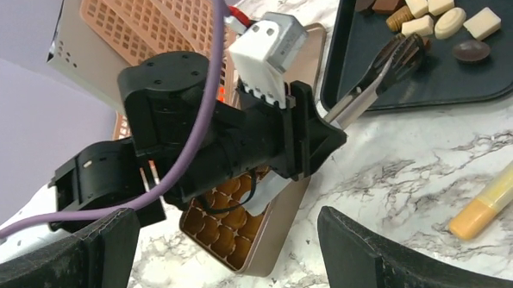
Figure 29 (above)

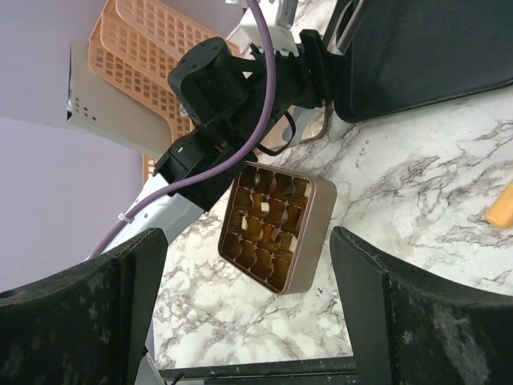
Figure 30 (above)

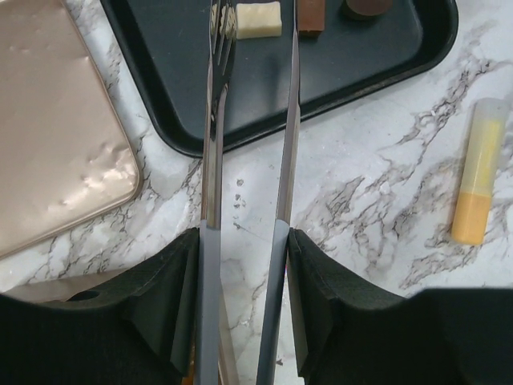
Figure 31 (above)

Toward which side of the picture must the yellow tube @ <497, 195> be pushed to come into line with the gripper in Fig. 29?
left

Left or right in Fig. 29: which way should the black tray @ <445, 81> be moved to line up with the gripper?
left

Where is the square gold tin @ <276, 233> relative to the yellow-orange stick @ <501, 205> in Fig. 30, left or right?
left

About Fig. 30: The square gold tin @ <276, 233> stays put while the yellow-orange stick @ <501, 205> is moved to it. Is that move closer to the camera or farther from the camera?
farther

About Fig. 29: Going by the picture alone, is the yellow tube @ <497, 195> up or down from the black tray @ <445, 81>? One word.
down

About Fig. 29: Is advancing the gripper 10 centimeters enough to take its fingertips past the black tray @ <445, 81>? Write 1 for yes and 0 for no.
0

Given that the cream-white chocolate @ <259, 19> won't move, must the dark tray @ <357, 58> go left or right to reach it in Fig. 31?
left

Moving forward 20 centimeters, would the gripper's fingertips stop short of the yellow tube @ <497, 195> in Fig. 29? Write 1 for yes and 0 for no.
0

